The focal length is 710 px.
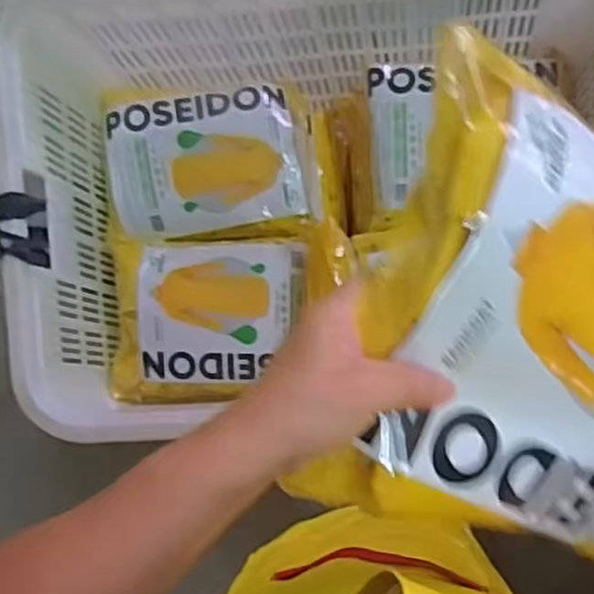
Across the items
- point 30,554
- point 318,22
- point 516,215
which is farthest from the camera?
point 318,22

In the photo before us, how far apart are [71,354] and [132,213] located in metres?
0.235

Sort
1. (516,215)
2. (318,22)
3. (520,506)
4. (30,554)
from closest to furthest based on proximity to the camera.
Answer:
(30,554), (516,215), (520,506), (318,22)

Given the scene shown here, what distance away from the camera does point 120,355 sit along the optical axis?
3.581 feet

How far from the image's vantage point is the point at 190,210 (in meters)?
1.131

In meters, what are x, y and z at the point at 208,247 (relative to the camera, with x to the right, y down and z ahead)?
(-0.122, -0.062, 1.098)

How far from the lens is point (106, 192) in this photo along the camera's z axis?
1166 mm

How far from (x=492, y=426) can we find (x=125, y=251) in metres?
0.829

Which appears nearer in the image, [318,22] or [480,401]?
[480,401]

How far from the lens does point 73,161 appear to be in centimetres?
111.6

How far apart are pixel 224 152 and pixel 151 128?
0.114 meters

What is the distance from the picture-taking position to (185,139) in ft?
3.762

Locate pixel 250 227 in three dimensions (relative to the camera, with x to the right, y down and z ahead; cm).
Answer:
(-6.2, -9.3, 113.3)

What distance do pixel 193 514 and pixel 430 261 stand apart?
0.163m

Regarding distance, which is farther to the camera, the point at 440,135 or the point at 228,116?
the point at 228,116

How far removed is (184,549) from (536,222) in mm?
227

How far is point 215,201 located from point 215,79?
186 mm

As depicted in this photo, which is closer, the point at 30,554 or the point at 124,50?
the point at 30,554

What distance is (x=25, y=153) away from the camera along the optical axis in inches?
40.24

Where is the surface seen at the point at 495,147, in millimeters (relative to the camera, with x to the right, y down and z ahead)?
(94, -66, 338)

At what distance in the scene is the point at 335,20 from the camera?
3.419 feet

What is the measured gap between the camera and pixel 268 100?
1151 mm

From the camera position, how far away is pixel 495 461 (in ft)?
1.198
